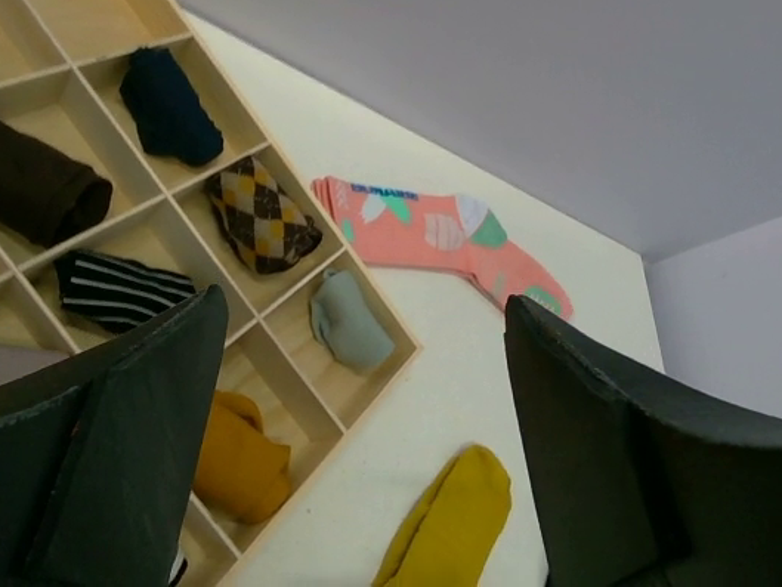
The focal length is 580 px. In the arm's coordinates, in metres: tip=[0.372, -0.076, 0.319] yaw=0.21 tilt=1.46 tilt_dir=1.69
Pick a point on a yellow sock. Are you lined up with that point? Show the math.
Yellow sock: at (442, 543)
Spot straight below the gripper: (67, 459)
Offset right in the picture ≈ 0.305 m
Offset up in the picture ≈ -0.031 m
Picture right, in the arm's axes = (cos(yaw), sin(yaw)) = (cos(0.21), sin(0.21)) = (0.978, 0.208)
Picture up, in the arm's axes = (-sin(yaw), cos(yaw)) = (-0.208, 0.978)
Move = offset right × picture right + offset up × picture up = 0.305 × (0.978, 0.208) + (-0.031) × (-0.208, 0.978) = (0.305, 0.033) m
New position = tip + move = (0.372, -0.076) + (0.305, 0.033) = (0.677, -0.043) m
Distance to move = √(0.305² + 0.033²) = 0.307 m
Lined up (within 0.02 m)? 0.307 ≥ 0.02, so no
